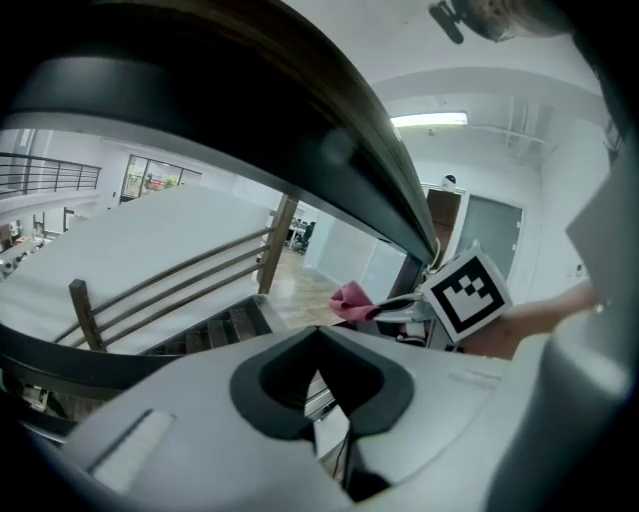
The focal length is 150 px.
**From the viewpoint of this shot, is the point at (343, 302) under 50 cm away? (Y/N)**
Y

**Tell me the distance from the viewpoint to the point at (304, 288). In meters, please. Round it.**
about 2.14 m

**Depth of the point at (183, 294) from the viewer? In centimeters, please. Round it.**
about 107 cm

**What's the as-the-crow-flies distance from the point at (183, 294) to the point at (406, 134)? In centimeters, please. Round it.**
about 409 cm

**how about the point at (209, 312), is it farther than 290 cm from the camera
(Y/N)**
N

